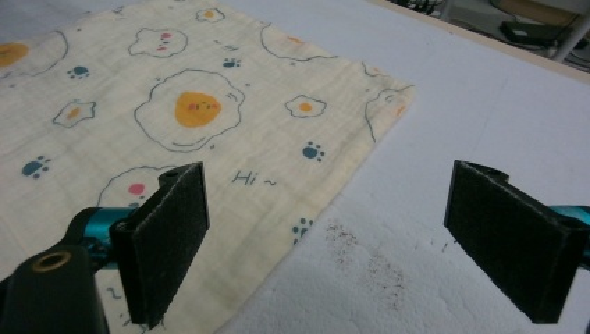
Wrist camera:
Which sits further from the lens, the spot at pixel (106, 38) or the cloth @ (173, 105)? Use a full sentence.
Of the cloth @ (173, 105) and the spot at pixel (106, 38), the one sitting further away is the spot at pixel (106, 38).

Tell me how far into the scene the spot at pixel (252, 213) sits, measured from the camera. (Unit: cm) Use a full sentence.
The distance from the camera to the spot at pixel (252, 213) is 17.0 cm.

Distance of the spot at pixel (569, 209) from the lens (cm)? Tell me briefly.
The spot at pixel (569, 209) sits 7.2 cm from the camera.

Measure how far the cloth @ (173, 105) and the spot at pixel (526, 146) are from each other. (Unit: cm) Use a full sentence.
Measured in 3D, the distance from the cloth @ (173, 105) to the spot at pixel (526, 146) is 26.4 cm.

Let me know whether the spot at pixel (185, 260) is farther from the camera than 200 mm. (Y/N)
N

